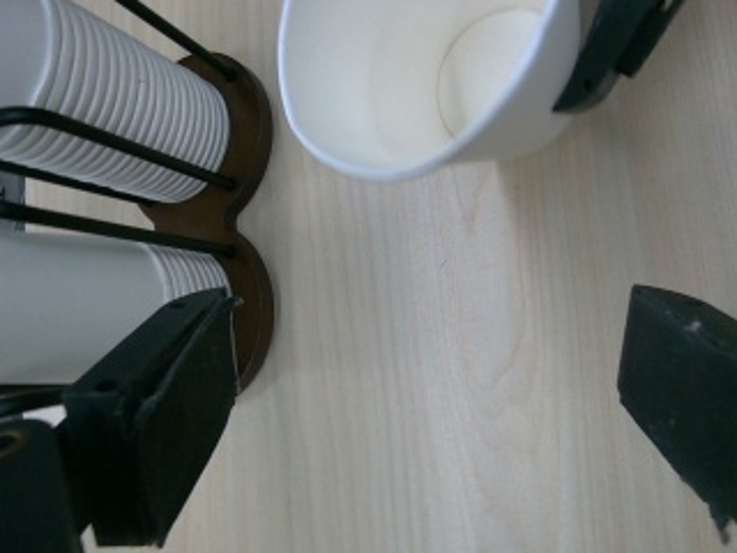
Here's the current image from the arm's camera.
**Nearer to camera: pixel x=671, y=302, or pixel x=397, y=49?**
pixel x=671, y=302

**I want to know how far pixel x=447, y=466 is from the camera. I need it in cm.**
22.1

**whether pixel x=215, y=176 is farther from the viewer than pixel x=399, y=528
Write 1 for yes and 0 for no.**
1

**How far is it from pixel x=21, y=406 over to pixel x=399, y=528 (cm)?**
16.0

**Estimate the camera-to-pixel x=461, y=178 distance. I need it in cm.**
23.0

